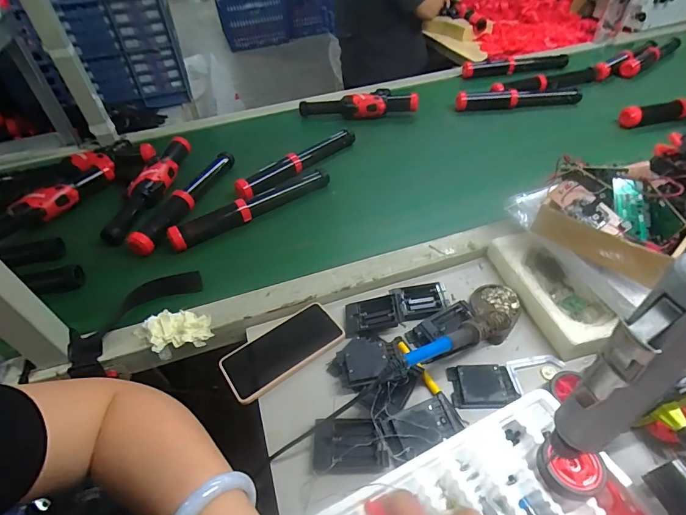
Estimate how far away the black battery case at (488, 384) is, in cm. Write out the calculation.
Opposite edges: (451, 396), (521, 395)
Actual size across the view ≈ 8.7 cm
Size in the image = √((521 - 451)² + (396 - 395)²) = 70 px
Focal length ≈ 380 px
Distance = focal length × actual size / size in the image = 380 × 8.7 / 70 = 47.2 cm
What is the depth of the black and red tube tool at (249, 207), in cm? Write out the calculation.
Opposite edges: (169, 242), (327, 174)
Actual size across the view ≈ 32.3 cm
Size in the image = √((327 - 169)² + (242 - 174)²) = 172 px
Distance = focal length × actual size / size in the image = 380 × 32.3 / 172 = 71.4 cm
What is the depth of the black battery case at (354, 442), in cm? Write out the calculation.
Opposite edges: (312, 451), (387, 452)
Actual size across the view ≈ 8.5 cm
Size in the image = √((387 - 312)² + (452 - 451)²) = 75 px
Distance = focal length × actual size / size in the image = 380 × 8.5 / 75 = 43.1 cm
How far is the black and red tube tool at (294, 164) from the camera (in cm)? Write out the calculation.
Opposite edges: (236, 193), (353, 133)
Actual size across the view ≈ 27.9 cm
Size in the image = √((353 - 236)² + (193 - 133)²) = 131 px
Distance = focal length × actual size / size in the image = 380 × 27.9 / 131 = 80.9 cm
